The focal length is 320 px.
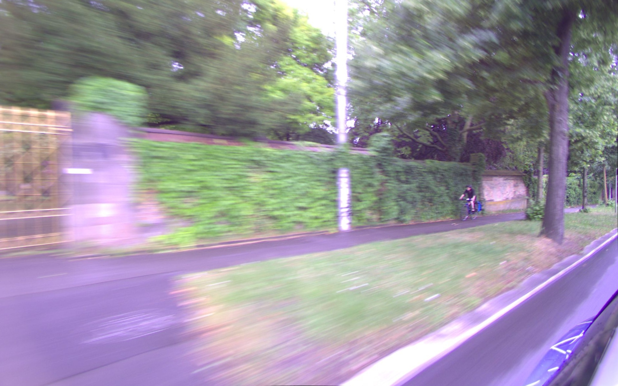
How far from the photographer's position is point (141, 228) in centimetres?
655

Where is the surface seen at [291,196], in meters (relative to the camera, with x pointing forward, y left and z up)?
(8.85, 0.38, -0.18)

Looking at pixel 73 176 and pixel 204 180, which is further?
pixel 204 180

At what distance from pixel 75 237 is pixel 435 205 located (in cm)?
1274

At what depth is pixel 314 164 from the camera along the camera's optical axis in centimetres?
957

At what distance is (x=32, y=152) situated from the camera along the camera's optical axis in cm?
564

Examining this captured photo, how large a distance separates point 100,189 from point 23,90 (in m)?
3.24

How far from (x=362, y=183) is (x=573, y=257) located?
5.77 meters

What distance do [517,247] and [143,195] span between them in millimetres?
7870

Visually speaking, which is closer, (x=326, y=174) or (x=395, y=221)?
(x=326, y=174)

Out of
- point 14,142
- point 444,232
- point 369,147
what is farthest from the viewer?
point 369,147

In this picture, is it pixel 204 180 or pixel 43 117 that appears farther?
pixel 204 180

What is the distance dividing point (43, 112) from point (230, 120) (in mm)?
4048

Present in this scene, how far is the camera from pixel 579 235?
29.4 ft

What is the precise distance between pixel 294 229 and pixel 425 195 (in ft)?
22.6

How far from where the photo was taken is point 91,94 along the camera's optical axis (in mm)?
5787

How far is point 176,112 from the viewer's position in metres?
8.80

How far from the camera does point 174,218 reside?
277 inches

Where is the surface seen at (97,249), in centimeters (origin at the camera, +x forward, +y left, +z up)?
(593, 385, -107)

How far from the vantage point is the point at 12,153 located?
5.34 meters

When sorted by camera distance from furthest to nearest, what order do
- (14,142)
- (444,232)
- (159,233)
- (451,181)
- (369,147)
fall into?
(451,181) > (369,147) > (444,232) > (159,233) > (14,142)

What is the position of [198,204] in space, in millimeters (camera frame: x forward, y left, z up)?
(7294, 2432, -333)

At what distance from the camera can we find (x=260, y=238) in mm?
8002
